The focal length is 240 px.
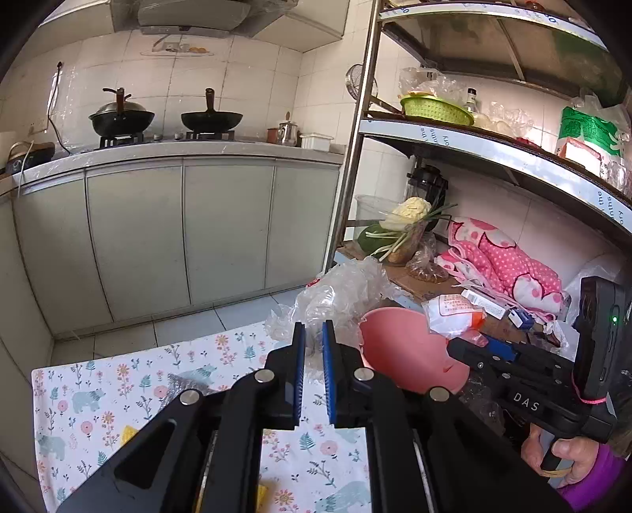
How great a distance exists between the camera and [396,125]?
0.482m

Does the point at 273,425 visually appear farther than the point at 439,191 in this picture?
No

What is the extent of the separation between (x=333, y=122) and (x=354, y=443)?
1366 mm

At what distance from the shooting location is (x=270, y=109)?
1.317 m

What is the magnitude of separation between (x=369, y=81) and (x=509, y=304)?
0.743 metres

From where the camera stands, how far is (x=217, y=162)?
0.814 meters

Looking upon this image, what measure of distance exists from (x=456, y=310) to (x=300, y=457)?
236 mm

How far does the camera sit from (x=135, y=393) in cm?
23.4

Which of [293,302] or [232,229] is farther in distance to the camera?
[293,302]

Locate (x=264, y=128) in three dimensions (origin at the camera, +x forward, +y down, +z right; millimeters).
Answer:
(1362, -908, -329)

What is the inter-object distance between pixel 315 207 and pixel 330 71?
86.2 cm

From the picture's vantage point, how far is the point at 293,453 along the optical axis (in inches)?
8.89

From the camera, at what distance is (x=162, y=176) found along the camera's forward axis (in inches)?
27.73

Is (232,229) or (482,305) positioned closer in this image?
(482,305)

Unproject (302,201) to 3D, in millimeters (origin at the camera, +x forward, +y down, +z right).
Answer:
(1137, -323, -60)

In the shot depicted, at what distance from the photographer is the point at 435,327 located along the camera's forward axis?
20.2 centimetres

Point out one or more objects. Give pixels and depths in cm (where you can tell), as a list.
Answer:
- crumpled clear plastic bag (340, 294)
- pink bucket (399, 347): 49.0 cm
- metal shelf rack (435, 130): 41.3 cm
- wrapper (452, 312): 19.1 cm
- floral tablecloth (119, 395)

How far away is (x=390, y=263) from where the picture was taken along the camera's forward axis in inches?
25.46
